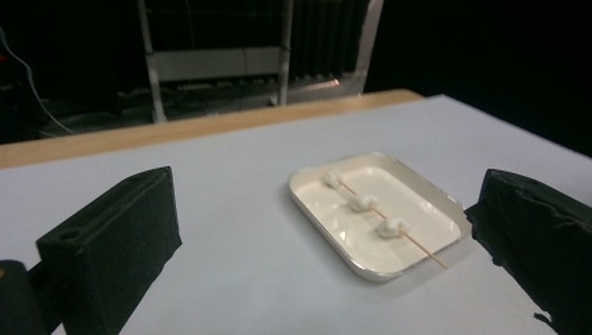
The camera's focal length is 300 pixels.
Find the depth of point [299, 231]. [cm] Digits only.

28.8

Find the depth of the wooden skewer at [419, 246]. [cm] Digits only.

27.7

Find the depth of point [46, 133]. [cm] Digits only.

146.2

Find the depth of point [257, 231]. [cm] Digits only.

28.3

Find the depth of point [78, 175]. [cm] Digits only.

32.5

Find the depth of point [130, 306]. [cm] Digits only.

6.9

